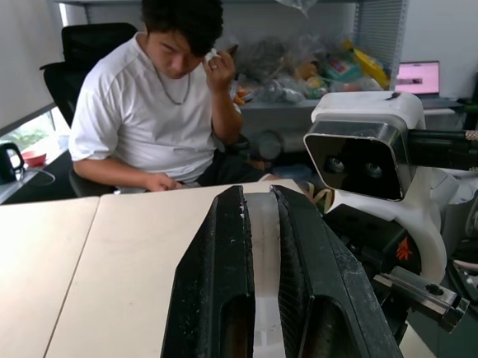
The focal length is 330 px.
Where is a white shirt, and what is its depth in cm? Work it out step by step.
Position in the image: (154, 113)
Edges: (80, 94), (211, 120)
Size in pixels = √((211 - 80)² + (120 - 94)²) = 134 px
Physical size ≈ 39.5 cm
Depth = focal length × physical size / size in pixels = 330 × 39.5 / 134 = 97.3 cm
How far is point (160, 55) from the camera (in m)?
0.854
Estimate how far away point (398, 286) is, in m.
0.134
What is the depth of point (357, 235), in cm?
14.4
